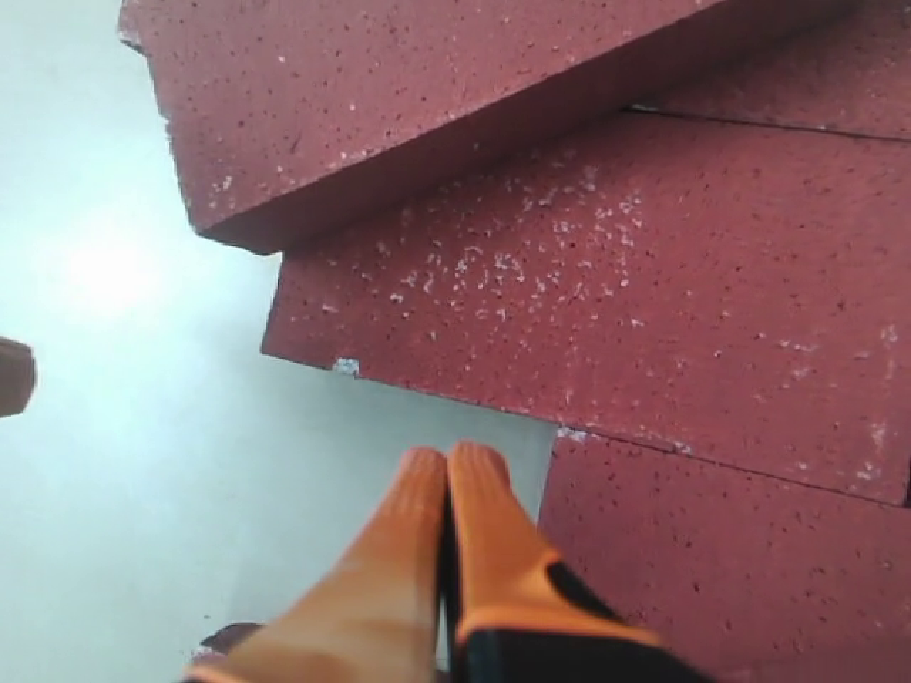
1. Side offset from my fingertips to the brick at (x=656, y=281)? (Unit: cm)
7.6cm to the right
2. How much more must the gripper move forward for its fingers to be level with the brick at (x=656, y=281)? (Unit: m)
0.141m
